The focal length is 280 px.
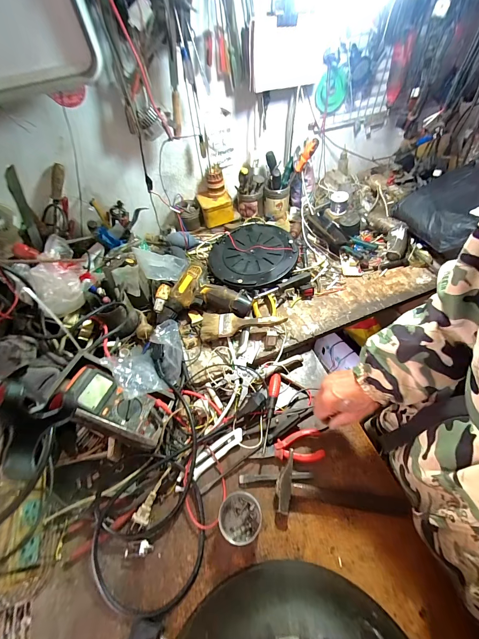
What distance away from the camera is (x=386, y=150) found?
107.7 cm

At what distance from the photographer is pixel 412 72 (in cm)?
81.9

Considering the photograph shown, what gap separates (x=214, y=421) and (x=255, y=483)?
13.3 centimetres

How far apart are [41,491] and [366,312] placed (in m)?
0.713

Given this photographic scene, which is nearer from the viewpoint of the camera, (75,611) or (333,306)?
(75,611)

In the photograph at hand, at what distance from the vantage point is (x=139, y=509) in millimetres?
455

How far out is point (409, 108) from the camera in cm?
90.2

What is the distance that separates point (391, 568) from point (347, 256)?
659mm

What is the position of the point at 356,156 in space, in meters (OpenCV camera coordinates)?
(0.440, -0.610, 1.036)

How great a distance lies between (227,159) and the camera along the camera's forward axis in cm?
88.6

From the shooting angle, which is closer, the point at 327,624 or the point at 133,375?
the point at 327,624

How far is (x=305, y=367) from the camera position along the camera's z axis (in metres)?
0.626

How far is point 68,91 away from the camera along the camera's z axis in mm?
634

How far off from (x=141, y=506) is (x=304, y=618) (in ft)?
0.915

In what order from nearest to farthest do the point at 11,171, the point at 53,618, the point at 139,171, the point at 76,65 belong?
the point at 53,618 → the point at 11,171 → the point at 76,65 → the point at 139,171

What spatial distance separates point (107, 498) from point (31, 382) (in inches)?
9.44

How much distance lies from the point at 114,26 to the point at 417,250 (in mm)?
877

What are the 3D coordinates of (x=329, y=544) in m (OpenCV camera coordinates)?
(0.140, 0.351, 0.433)

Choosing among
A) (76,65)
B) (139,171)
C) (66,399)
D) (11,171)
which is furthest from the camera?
(139,171)

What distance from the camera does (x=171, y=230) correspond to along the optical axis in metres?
0.899

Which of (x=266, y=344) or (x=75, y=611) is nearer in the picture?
(x=75, y=611)

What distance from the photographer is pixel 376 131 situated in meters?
0.994

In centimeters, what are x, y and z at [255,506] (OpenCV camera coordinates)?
(2.7, 30.8, 45.8)
